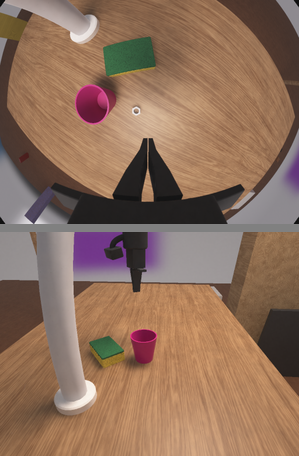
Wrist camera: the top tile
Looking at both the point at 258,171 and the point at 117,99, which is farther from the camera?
the point at 258,171

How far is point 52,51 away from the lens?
9.24 inches

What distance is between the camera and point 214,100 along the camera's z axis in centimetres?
26.4

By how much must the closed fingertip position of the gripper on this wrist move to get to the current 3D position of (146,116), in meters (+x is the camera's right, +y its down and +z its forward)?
(-0.007, -0.023, 0.171)

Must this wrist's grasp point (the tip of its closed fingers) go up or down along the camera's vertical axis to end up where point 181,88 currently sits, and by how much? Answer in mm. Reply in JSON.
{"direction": "up", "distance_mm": 89}

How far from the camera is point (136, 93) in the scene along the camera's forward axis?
0.27m

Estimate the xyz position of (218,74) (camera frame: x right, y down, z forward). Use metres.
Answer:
(0.181, -0.099, 0.250)

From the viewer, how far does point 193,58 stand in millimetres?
243

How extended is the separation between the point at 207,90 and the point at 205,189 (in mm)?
378

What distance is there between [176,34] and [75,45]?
275mm

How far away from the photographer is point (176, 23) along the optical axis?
22.2 cm

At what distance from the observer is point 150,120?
10.97 inches

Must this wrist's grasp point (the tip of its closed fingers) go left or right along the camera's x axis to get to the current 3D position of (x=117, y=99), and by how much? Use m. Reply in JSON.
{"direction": "left", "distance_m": 0.076}

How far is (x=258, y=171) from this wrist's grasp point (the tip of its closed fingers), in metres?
0.68

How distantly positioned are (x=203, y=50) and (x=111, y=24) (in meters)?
0.25

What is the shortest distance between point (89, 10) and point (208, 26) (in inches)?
13.73

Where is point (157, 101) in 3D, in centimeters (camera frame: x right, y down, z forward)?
(1.9, -2.5, 26.8)

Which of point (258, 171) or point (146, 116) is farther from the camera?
point (258, 171)

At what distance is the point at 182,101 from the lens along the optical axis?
0.27 metres

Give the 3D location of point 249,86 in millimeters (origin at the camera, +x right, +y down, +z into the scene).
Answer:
(310, -78, 252)

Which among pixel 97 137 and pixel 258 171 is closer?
pixel 97 137

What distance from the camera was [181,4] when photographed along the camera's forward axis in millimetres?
206

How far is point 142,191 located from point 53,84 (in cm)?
47.1

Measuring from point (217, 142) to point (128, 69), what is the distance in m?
0.32

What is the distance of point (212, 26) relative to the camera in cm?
21.9
